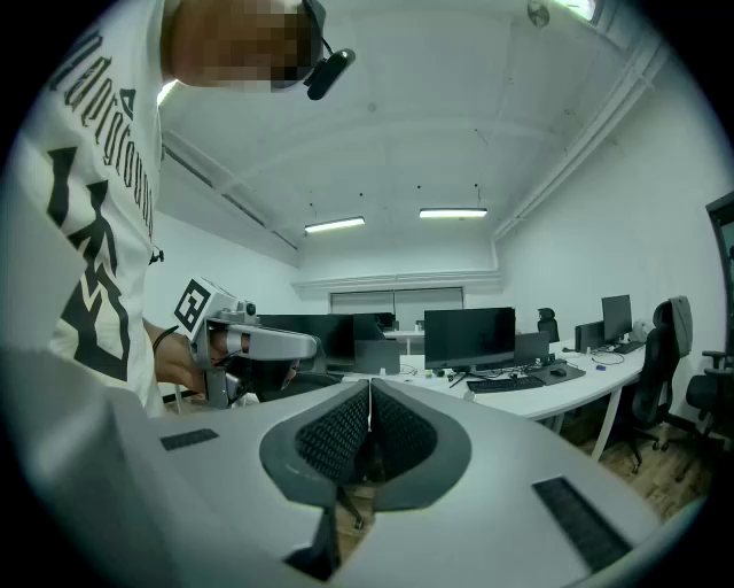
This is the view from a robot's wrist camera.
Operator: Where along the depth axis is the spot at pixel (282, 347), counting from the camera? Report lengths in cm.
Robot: 17.8
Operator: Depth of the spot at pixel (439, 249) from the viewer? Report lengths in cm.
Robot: 397.9
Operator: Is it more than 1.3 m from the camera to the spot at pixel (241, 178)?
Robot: Yes.
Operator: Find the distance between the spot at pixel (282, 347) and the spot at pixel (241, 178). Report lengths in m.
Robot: 3.502
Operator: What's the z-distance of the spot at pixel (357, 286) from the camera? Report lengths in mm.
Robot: 4326
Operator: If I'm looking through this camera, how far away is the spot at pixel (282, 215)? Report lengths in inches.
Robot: 141.8
